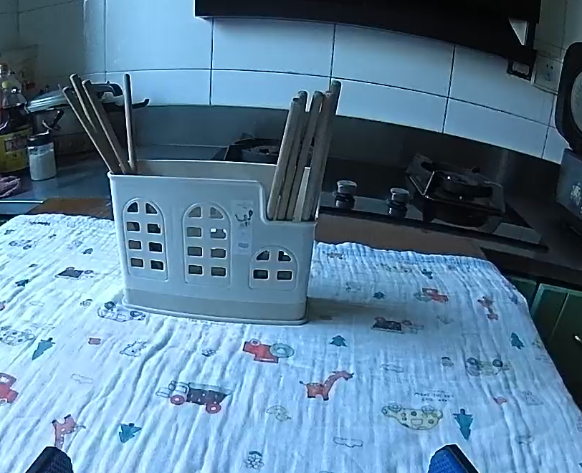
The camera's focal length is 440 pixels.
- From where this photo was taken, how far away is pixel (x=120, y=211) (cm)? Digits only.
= 40.0
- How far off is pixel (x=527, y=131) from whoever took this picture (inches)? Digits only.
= 46.0
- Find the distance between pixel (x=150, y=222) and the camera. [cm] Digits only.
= 39.9
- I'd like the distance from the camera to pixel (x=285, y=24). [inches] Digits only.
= 44.5
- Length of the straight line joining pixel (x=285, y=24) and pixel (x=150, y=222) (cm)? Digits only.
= 94.2
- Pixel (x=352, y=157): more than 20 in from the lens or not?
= yes
